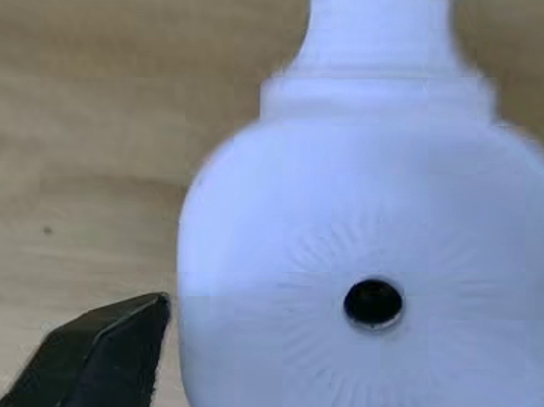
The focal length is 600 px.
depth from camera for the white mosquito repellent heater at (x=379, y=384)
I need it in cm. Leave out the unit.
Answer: 8.4
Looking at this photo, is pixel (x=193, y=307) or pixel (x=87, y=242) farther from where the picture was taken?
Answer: pixel (x=87, y=242)
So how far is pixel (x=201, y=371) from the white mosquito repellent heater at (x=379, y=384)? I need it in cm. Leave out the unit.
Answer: 2.8
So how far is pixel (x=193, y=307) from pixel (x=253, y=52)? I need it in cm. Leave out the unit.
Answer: 4.8
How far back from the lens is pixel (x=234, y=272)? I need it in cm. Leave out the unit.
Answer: 8.6
